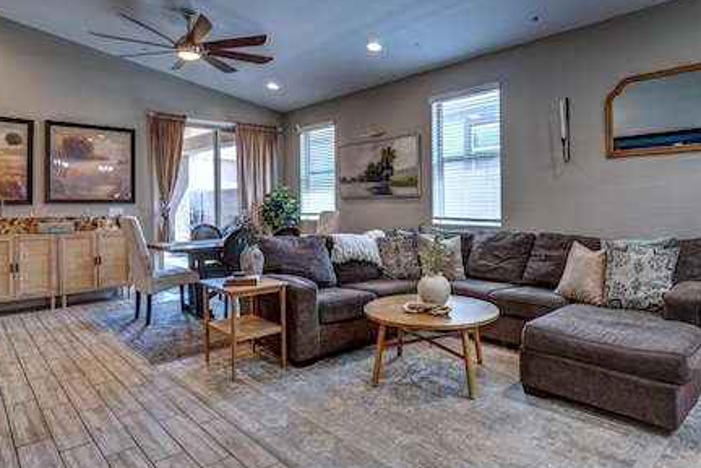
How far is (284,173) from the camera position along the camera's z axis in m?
7.64

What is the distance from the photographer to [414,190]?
5.42 metres

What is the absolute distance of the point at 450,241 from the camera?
4395 mm

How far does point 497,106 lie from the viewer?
4.57m

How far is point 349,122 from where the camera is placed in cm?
632

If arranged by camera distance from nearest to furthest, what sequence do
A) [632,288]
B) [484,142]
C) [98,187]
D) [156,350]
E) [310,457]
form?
[310,457], [632,288], [156,350], [484,142], [98,187]

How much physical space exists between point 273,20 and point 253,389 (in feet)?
11.5

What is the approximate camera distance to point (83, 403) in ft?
9.51

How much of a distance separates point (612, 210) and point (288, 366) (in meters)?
3.10

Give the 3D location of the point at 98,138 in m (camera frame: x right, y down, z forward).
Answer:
(-3.34, -1.28, 5.87)

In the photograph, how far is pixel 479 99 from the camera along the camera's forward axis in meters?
4.75

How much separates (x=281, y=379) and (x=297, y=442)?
33.8 inches

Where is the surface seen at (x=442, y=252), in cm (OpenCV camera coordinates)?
(75, 14, 351)

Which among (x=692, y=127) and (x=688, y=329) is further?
(x=692, y=127)

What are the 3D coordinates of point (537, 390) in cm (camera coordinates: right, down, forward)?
(120, 99, 279)

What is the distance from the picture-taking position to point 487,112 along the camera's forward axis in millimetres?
4668

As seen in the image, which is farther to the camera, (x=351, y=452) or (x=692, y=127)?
(x=692, y=127)

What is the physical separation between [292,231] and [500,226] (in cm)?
252

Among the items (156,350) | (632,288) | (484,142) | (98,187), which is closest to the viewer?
(632,288)

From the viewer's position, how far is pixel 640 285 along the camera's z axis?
3.08m

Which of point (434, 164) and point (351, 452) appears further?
point (434, 164)

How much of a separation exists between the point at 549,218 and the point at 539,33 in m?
1.80

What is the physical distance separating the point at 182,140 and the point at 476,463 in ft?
19.6
